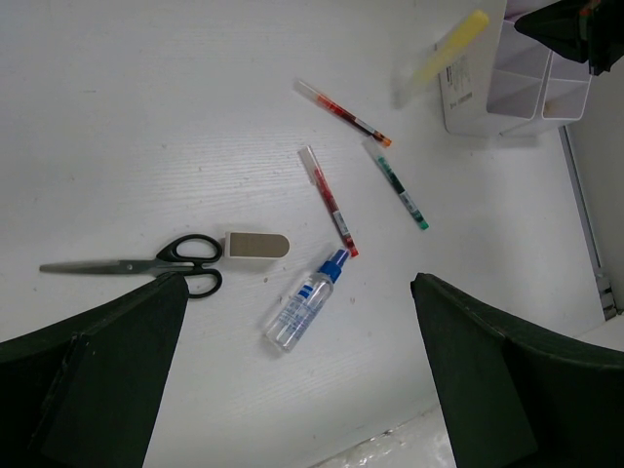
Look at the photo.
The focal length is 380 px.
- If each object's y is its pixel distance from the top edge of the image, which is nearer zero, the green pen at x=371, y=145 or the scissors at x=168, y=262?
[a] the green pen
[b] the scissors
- a
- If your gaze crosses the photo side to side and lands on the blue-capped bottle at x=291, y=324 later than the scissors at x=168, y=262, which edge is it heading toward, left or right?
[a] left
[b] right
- b
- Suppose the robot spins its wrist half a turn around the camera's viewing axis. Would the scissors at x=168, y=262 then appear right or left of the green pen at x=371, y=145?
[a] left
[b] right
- b
